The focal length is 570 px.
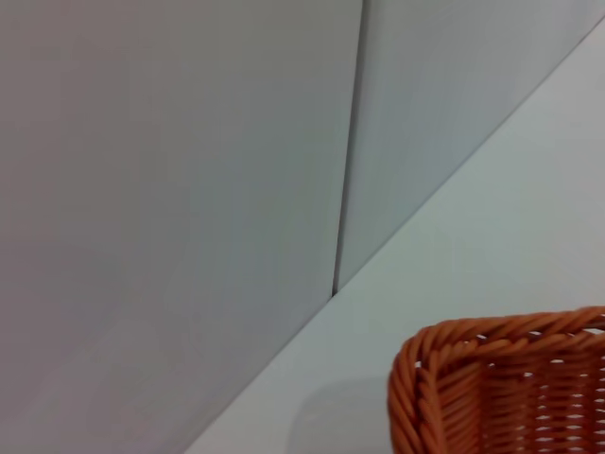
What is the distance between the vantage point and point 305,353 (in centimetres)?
34.3

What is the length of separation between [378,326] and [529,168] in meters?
0.203

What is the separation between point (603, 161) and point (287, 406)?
33.5 cm

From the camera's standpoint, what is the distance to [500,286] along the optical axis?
0.384 m

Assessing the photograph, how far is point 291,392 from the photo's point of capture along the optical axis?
0.324 m

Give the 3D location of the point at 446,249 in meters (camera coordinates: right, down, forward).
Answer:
(0.106, 0.014, 0.406)

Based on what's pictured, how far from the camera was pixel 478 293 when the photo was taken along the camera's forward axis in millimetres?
380

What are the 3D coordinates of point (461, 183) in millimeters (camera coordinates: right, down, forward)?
(130, -36, 452)

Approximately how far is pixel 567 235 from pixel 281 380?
0.767ft

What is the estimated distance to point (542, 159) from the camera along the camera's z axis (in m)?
0.474

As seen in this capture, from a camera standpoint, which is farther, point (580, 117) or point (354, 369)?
point (580, 117)

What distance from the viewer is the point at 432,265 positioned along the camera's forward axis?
39.6 centimetres

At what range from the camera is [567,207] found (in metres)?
0.434

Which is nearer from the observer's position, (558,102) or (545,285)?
(545,285)

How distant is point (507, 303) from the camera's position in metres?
0.375

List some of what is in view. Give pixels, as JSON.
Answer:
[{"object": "basket", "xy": [501, 388]}]

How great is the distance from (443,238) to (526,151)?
0.426 feet
